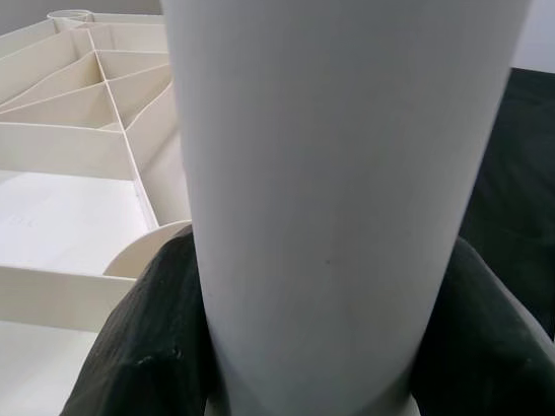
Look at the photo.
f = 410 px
Query: How far apart, point to point, are pixel (10, 187) and pixel (516, 261)?
1. 11.9 cm
2. 31.6 cm
3. 19.4 cm
4. 51.7 cm
Result: 2
Query: Which is farther from the spot the photo was taken from, pixel (549, 207) or pixel (69, 224)?
1. pixel (69, 224)
2. pixel (549, 207)
Result: 2
Query: Estimate depth: pixel (74, 233).
1. 13.7 cm
2. 21.9 cm
Result: 2
Query: Judge whether pixel (407, 283) lies more than 2.5 cm away from the camera.
1. No
2. Yes
Result: 2
